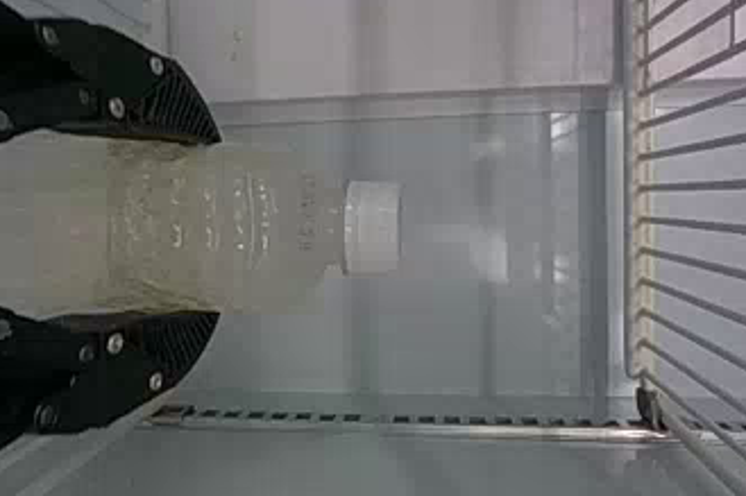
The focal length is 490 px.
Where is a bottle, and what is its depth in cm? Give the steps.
Pixel: (200, 227)
Endpoints: (32, 229), (397, 225)
Size in pixels = √((397 − 32)² + (229 − 225)²) = 365 px
Actual size ≈ 10.7 cm
Depth = focal length × actual size / size in pixels = 490 × 10.7 / 365 = 14.4 cm
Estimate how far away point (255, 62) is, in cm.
30.0
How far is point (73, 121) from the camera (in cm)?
12.3
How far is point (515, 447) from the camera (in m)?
0.25
